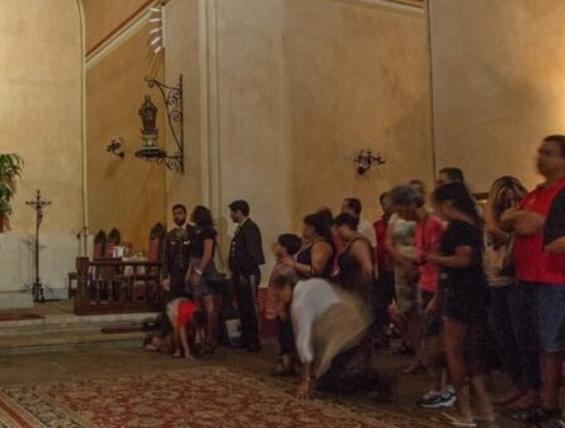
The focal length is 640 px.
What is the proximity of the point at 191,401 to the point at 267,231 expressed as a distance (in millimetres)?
4197

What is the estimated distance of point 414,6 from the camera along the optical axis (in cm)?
1090

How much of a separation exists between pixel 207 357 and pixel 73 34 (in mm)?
8091

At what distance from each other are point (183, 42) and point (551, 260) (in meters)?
5.95

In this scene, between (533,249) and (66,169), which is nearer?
(533,249)

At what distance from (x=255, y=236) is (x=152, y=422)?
3.49m

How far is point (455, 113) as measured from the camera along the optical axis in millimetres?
10485

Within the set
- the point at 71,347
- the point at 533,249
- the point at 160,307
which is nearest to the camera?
the point at 533,249

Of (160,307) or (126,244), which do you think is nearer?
(160,307)

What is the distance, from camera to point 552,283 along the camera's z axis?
455cm

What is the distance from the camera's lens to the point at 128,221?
34.4ft

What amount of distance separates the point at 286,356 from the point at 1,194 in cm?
692

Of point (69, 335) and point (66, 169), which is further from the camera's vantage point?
point (66, 169)

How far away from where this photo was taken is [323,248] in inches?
205

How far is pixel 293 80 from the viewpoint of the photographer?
9524mm

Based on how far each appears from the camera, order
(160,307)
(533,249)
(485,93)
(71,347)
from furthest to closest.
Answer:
(485,93), (160,307), (71,347), (533,249)

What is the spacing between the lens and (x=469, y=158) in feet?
33.7

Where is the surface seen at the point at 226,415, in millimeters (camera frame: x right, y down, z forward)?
(-393, 1367, 4381)

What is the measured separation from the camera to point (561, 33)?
9170 mm

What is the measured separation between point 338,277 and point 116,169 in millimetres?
6768

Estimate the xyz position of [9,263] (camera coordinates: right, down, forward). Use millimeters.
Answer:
(-4851, 890, 10784)

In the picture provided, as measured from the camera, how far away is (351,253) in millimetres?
5091

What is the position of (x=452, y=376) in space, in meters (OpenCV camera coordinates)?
(1.05, 1.05, 4.49)
